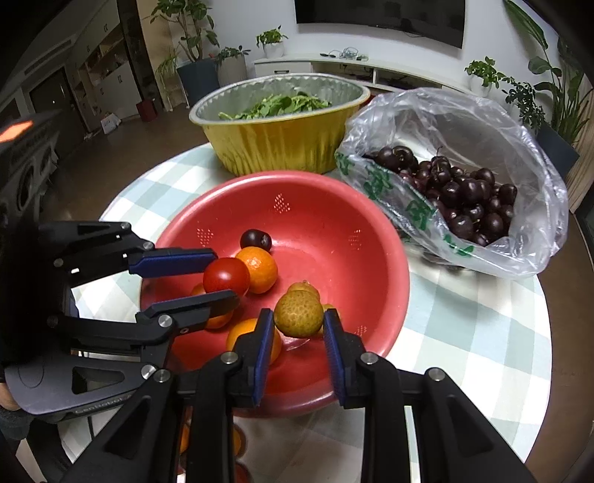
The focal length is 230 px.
(1) Distance from the point at (335, 184) to the point at (387, 282)? Measure in cm.
Solution: That's roughly 9.7 cm.
(2) camera to the point at (336, 248) distance pls
Measure in cm.
Solution: About 20.5 cm.
(3) Distance of the point at (375, 81) from the lens? Measure in cm.
Solution: That's 122.3 cm.
(4) What's the camera depth reading for the point at (237, 378)? Measure in cm.
Solution: 7.2 cm.
(5) what's the real distance the point at (253, 431) to the point at (375, 81)
Measure in cm.
Solution: About 189.5 cm apart.
